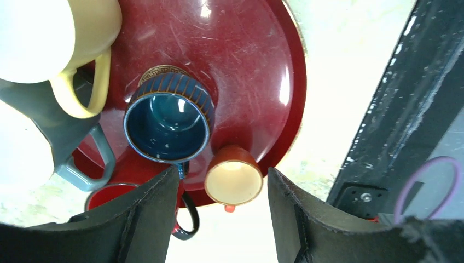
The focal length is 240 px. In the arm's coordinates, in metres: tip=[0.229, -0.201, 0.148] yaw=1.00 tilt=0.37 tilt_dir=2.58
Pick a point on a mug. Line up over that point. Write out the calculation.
Mug: at (47, 133)
Spot straight below the gripper: (228, 100)
Error right in the picture ≈ -0.122 m
Error up in the picture ≈ 0.014 m (measured parallel to the ground, though from here the point appears below the landing spot)
Picture right, in the arm's axes = (cos(yaw), sin(yaw)) = (cos(1.00), sin(1.00)) = (0.540, 0.841)
Picture up, in the arm's axes = (-sin(yaw), cos(yaw)) = (-0.841, 0.540)
Move = error right * picture right + error up * picture up = -0.122 * (0.540, 0.841) + 0.014 * (-0.841, 0.540) = (-0.078, -0.095) m
Goal = tip + move = (0.229, -0.201) + (-0.078, -0.095) = (0.151, -0.296) m
Distance to move = sqrt((-0.078)^2 + (-0.095)^2) = 0.123 m
Lined up already (within 0.02 m)? 0.123 >= 0.02, so no
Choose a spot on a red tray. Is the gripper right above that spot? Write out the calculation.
Red tray: at (229, 40)
Spot straight below the gripper: (228, 100)
Error right in the picture ≈ 0.001 m
Error up in the picture ≈ 0.065 m
Picture right, in the arm's axes = (cos(yaw), sin(yaw)) = (cos(1.00), sin(1.00)) = (0.540, 0.841)
Picture up, in the arm's axes = (-sin(yaw), cos(yaw)) = (-0.841, 0.540)
Move = error right * picture right + error up * picture up = 0.001 * (0.540, 0.841) + 0.065 * (-0.841, 0.540) = (-0.054, 0.036) m
Goal = tip + move = (0.229, -0.201) + (-0.054, 0.036) = (0.175, -0.165) m
Distance to move = sqrt((-0.054)^2 + 0.036^2) = 0.065 m
Lined up (within 0.02 m)? 0.065 >= 0.02, so no
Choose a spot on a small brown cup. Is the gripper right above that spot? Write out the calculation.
Small brown cup: at (234, 175)
Spot straight below the gripper: (228, 100)
Error right in the picture ≈ 0.008 m
Error up in the picture ≈ -0.066 m
Picture right, in the arm's axes = (cos(yaw), sin(yaw)) = (cos(1.00), sin(1.00)) = (0.540, 0.841)
Picture up, in the arm's axes = (-sin(yaw), cos(yaw)) = (-0.841, 0.540)
Move = error right * picture right + error up * picture up = 0.008 * (0.540, 0.841) + (-0.066) * (-0.841, 0.540) = (0.060, -0.029) m
Goal = tip + move = (0.229, -0.201) + (0.060, -0.029) = (0.289, -0.230) m
Distance to move = sqrt(0.060^2 + (-0.029)^2) = 0.067 m
Lined up (within 0.02 m)? 0.067 >= 0.02, so no
